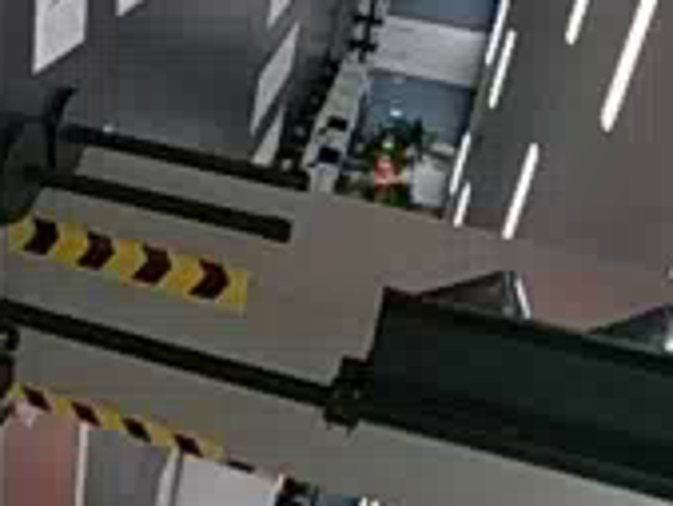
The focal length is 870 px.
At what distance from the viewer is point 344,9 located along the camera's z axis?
44.775 feet

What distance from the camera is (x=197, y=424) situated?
292.8cm

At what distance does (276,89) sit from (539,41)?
356.2 cm

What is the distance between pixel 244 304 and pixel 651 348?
121.2 centimetres

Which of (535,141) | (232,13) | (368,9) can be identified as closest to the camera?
(232,13)

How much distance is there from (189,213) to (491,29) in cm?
1353.9

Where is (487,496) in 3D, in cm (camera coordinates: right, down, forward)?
(45.6, 75.5, 289.6)

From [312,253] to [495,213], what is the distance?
25.262ft

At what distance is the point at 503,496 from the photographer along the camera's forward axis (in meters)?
2.888

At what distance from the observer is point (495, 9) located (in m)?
15.040

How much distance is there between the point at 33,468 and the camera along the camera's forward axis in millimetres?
3643

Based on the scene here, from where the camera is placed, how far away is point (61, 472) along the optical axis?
4085 mm

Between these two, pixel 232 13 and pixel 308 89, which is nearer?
pixel 232 13

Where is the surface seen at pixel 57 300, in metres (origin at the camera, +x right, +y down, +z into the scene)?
(-0.918, 0.160, 2.766)

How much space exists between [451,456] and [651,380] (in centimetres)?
108.5

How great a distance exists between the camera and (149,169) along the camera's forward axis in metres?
3.427

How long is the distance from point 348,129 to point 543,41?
2513 mm

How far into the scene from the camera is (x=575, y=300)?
302.5cm

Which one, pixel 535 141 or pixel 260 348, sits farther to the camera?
pixel 535 141

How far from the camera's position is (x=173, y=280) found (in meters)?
2.664

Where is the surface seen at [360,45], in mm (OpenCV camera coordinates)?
(395, -3743, 15544)

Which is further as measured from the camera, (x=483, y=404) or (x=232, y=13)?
(x=232, y=13)

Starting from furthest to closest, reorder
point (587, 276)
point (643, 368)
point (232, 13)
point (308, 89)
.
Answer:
point (308, 89) → point (232, 13) → point (587, 276) → point (643, 368)
